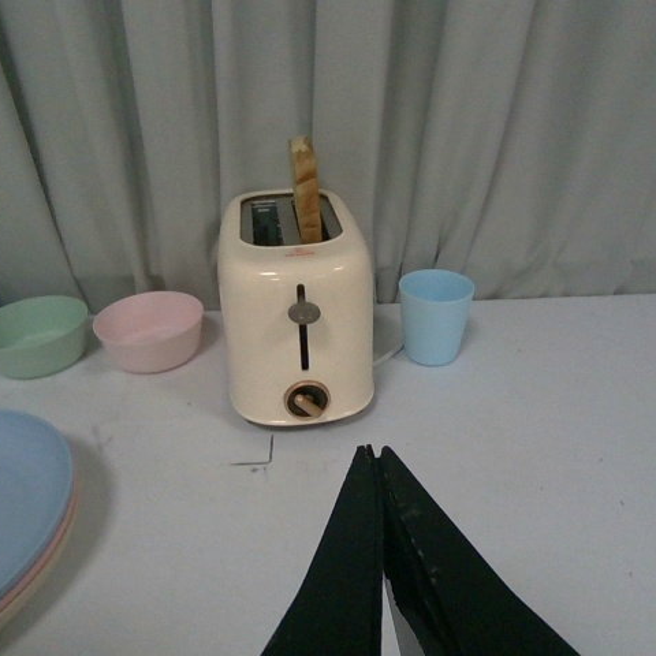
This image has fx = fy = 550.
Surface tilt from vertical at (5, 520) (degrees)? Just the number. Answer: 86
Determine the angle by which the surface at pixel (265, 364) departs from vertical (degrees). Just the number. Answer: 0
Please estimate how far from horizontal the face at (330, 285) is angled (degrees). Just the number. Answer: 77
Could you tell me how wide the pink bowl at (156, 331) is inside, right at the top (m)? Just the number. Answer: 0.105
